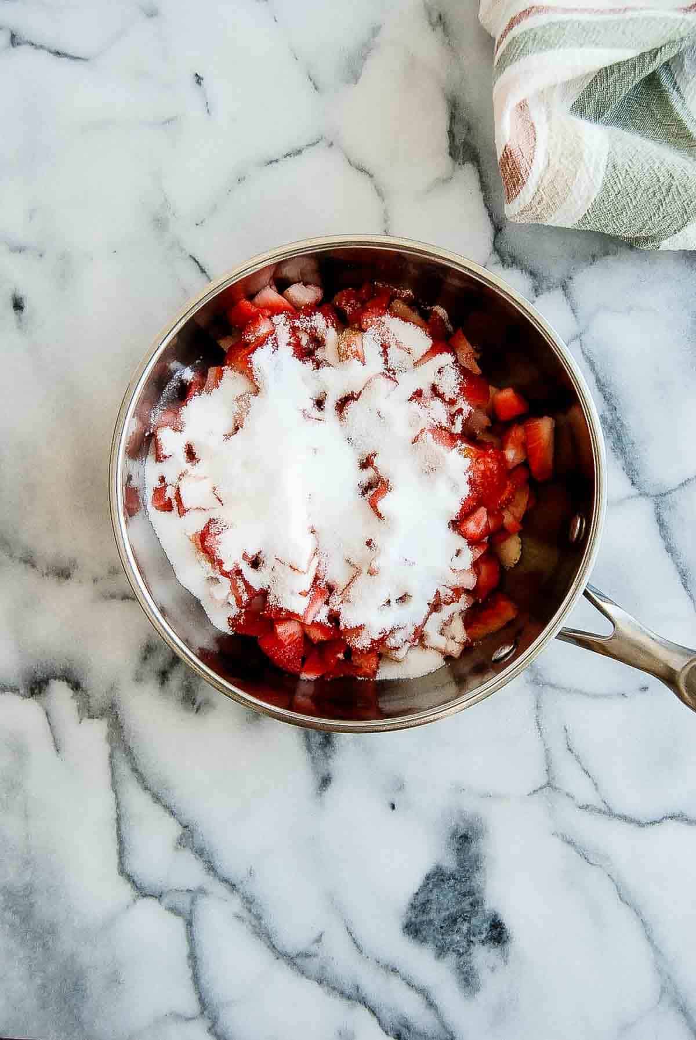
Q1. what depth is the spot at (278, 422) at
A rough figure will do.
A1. 45 centimeters.

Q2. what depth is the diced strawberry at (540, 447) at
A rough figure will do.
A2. 47 centimeters.

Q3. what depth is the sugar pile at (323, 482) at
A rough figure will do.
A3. 46 centimeters.

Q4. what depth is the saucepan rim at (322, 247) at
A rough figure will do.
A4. 45 centimeters.

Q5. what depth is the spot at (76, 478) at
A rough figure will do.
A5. 50 centimeters.

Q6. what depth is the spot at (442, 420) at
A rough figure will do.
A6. 46 centimeters.

